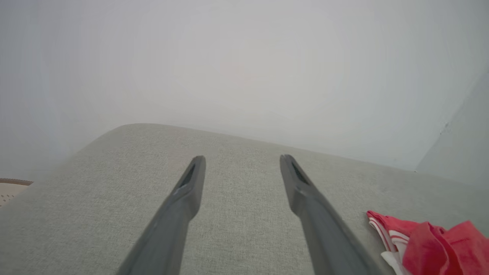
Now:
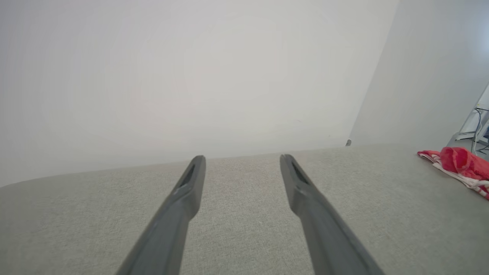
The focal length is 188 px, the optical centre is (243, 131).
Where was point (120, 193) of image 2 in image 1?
[221, 142]
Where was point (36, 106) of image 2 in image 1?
[171, 72]
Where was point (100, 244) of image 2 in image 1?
[212, 165]
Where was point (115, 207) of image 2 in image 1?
[218, 148]
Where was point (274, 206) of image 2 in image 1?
[335, 181]
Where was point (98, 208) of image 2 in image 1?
[208, 146]
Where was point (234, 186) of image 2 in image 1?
[303, 160]
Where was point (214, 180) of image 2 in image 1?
[287, 152]
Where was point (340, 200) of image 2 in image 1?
[393, 195]
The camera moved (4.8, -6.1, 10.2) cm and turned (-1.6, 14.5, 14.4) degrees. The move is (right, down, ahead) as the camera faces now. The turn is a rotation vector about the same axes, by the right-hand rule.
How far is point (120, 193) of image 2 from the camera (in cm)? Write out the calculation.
Same point in image 1: (221, 142)
Lens distortion: small
With the camera's turn undone = (221, 142) rotated by (1.6, -14.5, -14.4) degrees = (174, 149)
Disparity in x = 174 − 120 = 54 px
Pixels from centre = 174 − 243 = -69 px
Depth = (focal length × move right − pixels from centre × move ahead) / disparity = (188 × 4.8 − (-69) × 10.2) / 54 = (902.4 − (-703.8)) / 54 = 1606.2 / 54 = 29.7 cm
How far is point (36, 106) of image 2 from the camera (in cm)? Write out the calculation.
Same point in image 1: (171, 72)
Lens distortion: too large to triangulate
Depth ≈ 35.9 cm
